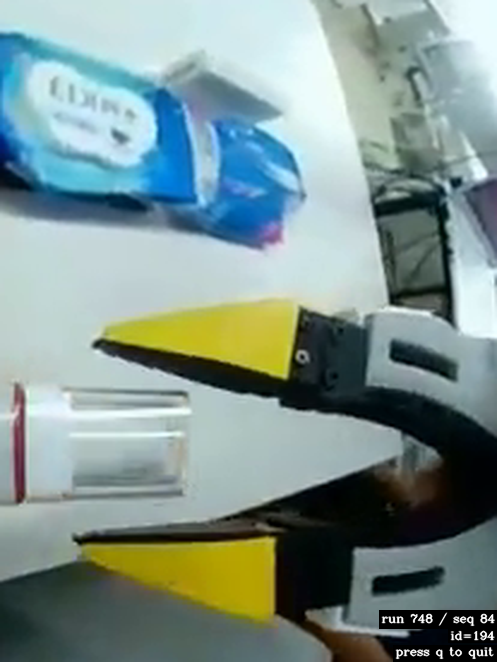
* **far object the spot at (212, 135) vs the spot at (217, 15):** the spot at (217, 15)
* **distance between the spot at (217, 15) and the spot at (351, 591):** 645 mm
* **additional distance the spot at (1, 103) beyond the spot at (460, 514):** 112 mm
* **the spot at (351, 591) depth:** 116 mm
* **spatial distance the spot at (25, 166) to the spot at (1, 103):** 43 mm
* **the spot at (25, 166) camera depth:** 274 mm
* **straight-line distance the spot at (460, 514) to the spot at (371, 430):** 524 mm
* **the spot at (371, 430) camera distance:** 653 mm
